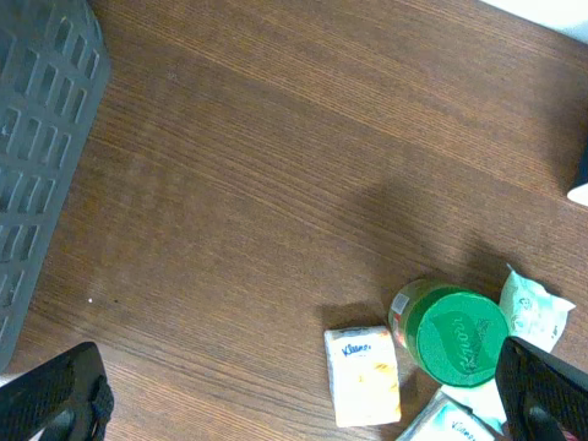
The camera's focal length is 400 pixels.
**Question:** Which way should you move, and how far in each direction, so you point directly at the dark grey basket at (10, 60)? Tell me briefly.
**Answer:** About 166 mm to the left and 56 mm up.

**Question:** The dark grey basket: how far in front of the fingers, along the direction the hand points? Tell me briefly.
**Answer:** 169 mm forward.

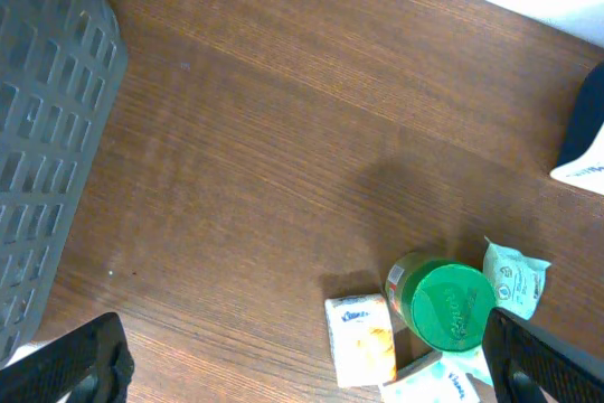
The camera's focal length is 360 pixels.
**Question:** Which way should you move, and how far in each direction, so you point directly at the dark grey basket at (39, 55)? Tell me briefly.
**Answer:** About 169 mm to the left and 56 mm up.

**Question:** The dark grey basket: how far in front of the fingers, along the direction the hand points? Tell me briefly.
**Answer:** 173 mm forward.

